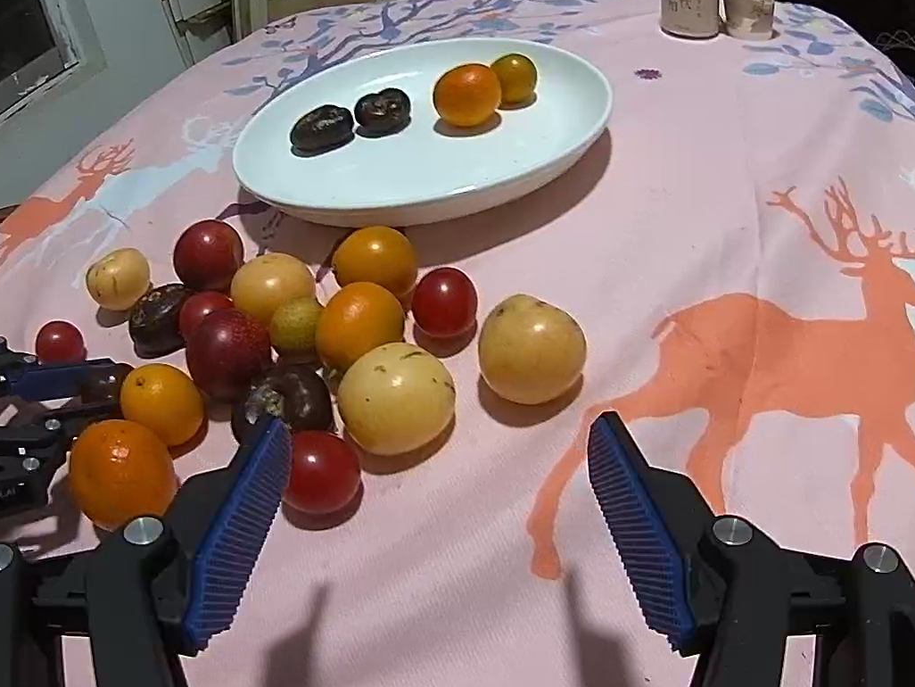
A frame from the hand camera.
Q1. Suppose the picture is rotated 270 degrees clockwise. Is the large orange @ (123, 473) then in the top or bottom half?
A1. bottom

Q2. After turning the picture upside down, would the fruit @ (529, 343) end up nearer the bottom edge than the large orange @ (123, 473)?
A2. yes

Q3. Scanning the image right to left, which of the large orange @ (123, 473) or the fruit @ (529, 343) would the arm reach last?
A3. the large orange

